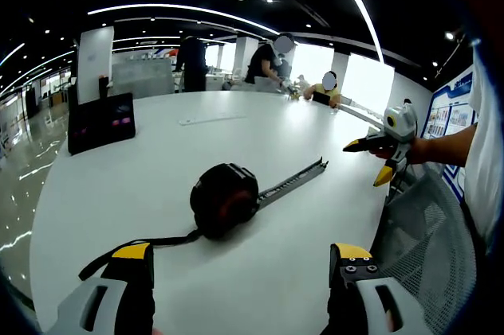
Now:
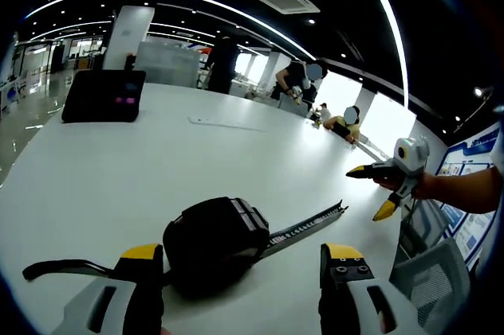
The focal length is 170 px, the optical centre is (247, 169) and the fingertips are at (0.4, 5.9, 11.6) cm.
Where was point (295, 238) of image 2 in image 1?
[284, 191]
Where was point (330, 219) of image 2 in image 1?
[313, 173]
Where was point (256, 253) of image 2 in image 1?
[251, 197]
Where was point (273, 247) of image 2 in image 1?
[267, 199]
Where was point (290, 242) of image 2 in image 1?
[281, 194]
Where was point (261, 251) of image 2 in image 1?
[255, 197]
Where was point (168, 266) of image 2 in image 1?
[195, 226]
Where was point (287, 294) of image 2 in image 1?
[285, 233]
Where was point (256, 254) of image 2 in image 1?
[252, 198]
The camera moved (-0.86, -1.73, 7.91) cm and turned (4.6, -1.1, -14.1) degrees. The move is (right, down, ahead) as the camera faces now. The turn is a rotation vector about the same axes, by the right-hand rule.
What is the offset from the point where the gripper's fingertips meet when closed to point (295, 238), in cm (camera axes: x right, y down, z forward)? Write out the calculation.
Match in image 1: (284, 191)
Lens distortion: too large to triangulate
Depth: about 21.9 cm
Right of the camera: about 6.8 cm
Down from the camera: about 9.8 cm
Offset = (right, down, depth) - fingertips = (6.8, 9.8, 21.9) - (0.4, 5.9, 11.6) = (6.4, 3.9, 10.3) cm
Would closing now pinch that exact spot? no
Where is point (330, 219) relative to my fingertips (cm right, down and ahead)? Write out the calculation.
Match in image 1: (313, 173)
Lens distortion: too large to triangulate
Depth: about 28.6 cm
Right of the camera: about 15.8 cm
Down from the camera: about 9.5 cm
Offset = (right, down, depth) - fingertips = (15.8, 9.5, 28.6) - (0.4, 5.9, 11.6) = (15.4, 3.6, 17.0) cm
Would closing now pinch that exact spot? no
